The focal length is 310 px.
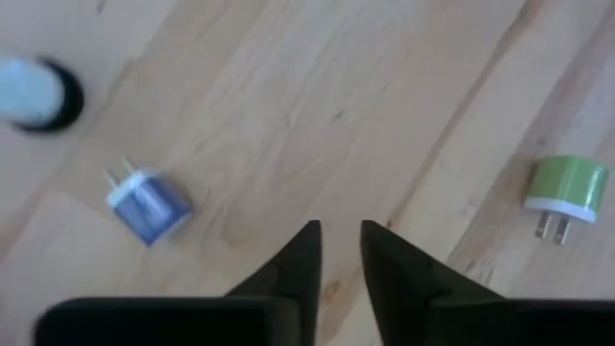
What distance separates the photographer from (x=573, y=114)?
20.6cm

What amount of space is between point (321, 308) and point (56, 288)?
16.2 centimetres

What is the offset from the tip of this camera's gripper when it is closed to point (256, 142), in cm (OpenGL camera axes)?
(-4.3, 4.0, -8.4)

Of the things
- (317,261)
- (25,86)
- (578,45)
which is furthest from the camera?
(578,45)

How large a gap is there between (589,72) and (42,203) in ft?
1.18

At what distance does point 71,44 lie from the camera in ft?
0.62

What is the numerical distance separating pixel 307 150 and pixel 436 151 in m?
0.08

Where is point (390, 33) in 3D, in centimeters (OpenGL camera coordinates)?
(5.2, 9.2, -19.9)

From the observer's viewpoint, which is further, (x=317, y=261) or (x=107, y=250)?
(x=107, y=250)

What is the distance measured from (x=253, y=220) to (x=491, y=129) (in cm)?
16.5

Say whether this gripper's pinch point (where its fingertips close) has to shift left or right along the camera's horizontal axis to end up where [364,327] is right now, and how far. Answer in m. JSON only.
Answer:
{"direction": "right", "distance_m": 0.025}

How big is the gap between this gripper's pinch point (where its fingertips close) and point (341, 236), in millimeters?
90

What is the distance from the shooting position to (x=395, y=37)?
19.9 centimetres

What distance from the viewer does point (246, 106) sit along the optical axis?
7.63 inches

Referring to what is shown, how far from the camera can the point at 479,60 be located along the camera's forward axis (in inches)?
7.97

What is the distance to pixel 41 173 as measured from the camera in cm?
18.6

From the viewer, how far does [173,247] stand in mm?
191

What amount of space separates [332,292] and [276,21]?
174 mm

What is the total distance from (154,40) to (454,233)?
22.5 cm

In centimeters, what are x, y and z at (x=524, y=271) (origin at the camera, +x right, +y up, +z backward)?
(14.1, -6.3, -20.3)

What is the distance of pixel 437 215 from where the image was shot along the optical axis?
20.0 cm

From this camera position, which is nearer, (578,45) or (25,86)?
(25,86)

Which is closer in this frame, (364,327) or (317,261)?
(317,261)

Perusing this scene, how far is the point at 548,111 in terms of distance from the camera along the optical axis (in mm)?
205

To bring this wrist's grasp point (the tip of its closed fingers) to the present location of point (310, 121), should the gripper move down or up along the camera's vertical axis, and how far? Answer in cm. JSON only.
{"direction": "up", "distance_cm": 5.3}

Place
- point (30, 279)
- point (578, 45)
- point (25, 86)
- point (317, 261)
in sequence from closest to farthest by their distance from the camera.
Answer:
1. point (317, 261)
2. point (25, 86)
3. point (30, 279)
4. point (578, 45)

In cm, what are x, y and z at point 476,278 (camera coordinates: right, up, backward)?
(10.8, -6.6, -20.1)
